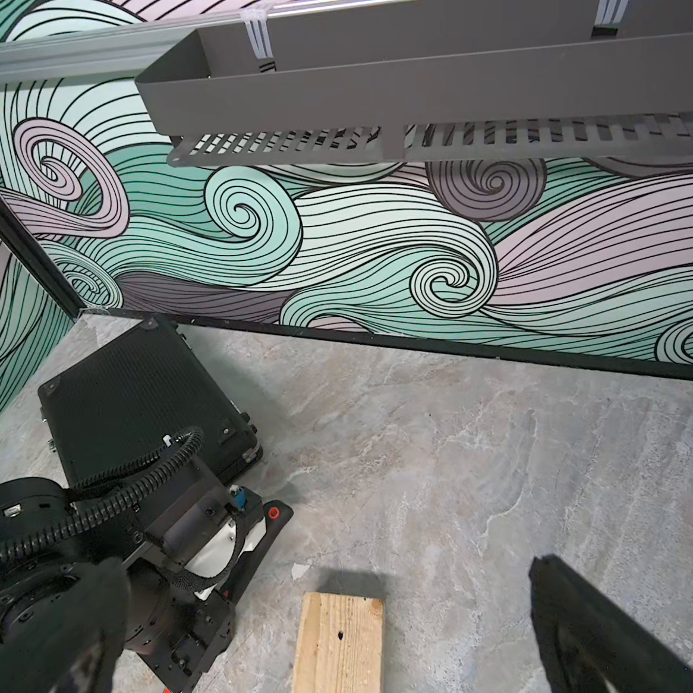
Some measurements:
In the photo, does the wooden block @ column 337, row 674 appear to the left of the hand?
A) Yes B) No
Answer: B
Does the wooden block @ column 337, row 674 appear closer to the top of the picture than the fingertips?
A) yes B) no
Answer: B
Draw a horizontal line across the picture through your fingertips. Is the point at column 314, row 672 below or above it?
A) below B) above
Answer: A
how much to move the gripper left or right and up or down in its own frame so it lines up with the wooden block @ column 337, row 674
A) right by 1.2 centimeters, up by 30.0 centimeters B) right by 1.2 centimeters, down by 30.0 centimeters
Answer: B
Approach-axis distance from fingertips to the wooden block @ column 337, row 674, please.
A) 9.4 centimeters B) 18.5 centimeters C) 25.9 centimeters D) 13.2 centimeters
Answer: D
